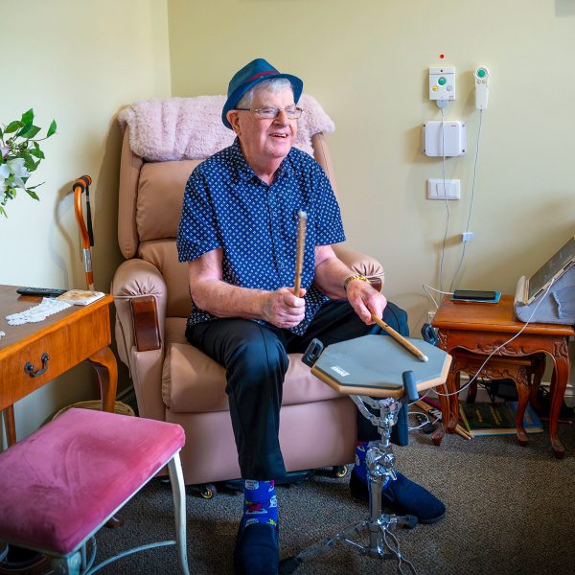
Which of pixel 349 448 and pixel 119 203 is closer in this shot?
pixel 349 448

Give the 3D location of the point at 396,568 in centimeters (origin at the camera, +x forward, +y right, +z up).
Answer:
(167, 26, -66)

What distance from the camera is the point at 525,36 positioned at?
2.31 metres

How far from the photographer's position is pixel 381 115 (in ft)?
8.27

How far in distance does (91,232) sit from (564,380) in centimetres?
151

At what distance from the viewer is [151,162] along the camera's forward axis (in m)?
2.43

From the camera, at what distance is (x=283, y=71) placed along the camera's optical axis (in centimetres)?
259

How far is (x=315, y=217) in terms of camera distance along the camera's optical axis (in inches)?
81.4

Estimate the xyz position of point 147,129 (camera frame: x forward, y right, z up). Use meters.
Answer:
(2.37, -0.47, 0.53)

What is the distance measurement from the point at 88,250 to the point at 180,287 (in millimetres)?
319

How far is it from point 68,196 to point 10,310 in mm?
705

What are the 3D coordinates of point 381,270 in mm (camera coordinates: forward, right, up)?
(2164, 287, 51)

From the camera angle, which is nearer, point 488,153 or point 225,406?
point 225,406

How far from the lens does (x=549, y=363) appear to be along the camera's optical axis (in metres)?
2.57

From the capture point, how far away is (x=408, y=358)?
5.03 feet

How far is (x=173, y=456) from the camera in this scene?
1.44m

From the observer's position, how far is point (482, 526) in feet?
5.99

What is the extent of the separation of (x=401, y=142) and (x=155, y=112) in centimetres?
86

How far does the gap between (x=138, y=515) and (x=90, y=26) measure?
4.94 feet

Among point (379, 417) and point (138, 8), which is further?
point (138, 8)

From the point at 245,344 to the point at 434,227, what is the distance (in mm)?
1101

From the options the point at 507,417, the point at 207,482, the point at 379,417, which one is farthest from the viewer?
the point at 507,417

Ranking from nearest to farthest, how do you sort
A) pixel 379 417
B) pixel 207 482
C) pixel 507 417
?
1. pixel 379 417
2. pixel 207 482
3. pixel 507 417
